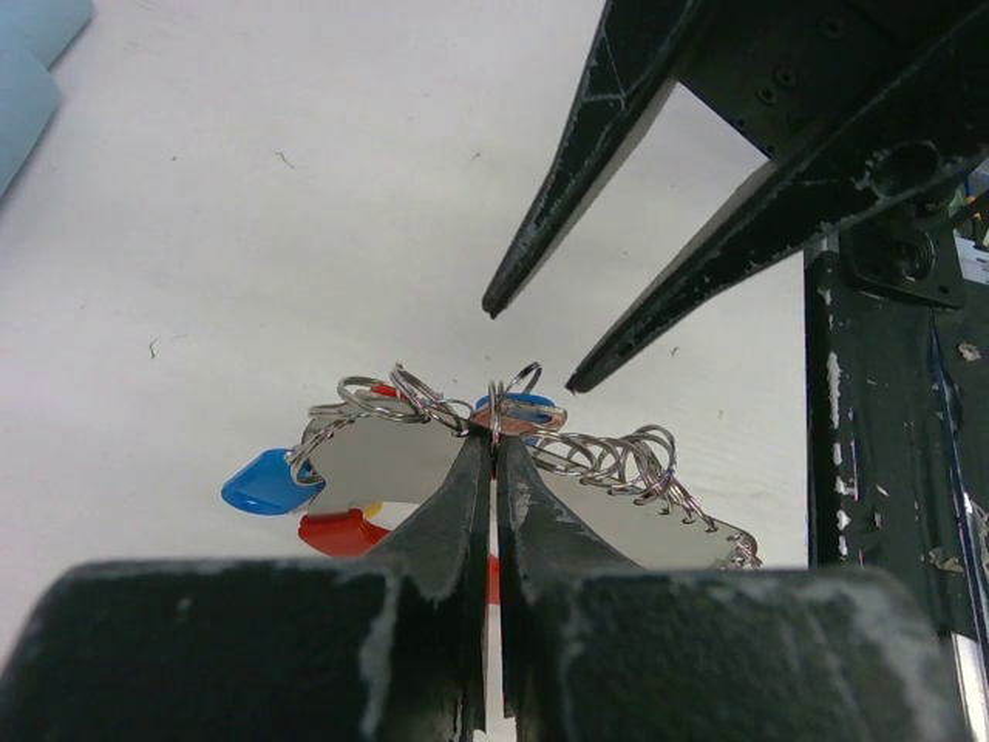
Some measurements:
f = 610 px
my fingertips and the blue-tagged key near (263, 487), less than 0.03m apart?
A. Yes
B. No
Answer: B.
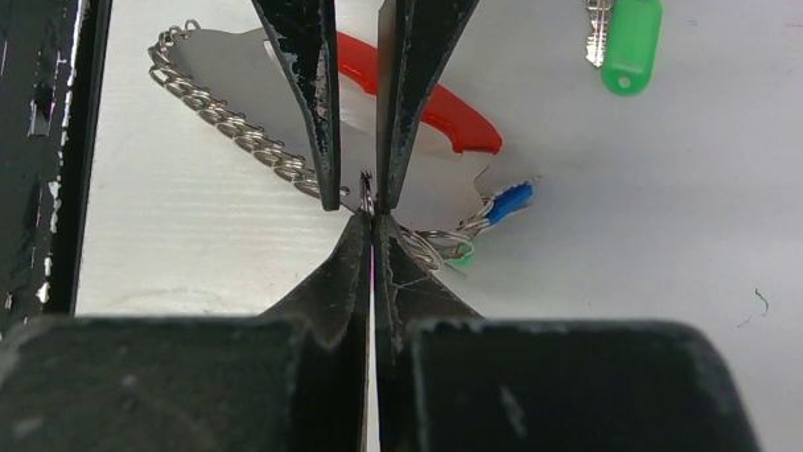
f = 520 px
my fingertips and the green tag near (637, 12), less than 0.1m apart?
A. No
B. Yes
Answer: A.
